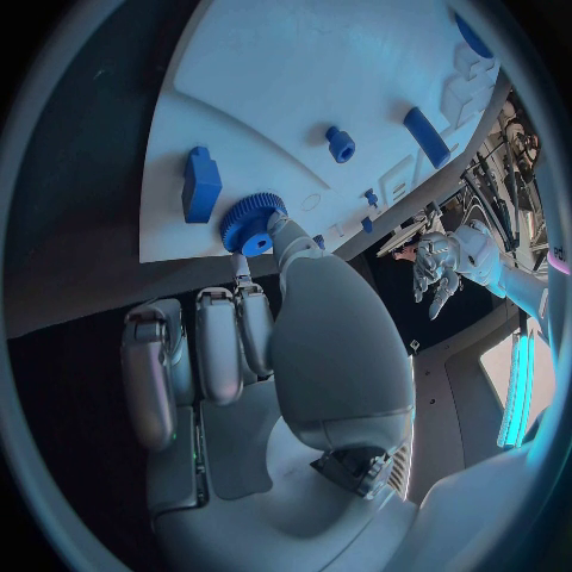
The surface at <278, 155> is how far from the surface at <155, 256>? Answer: Around 115 millimeters, point to point.
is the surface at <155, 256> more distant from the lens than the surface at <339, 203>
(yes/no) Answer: no
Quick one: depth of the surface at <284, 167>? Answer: Roughly 101 millimeters.
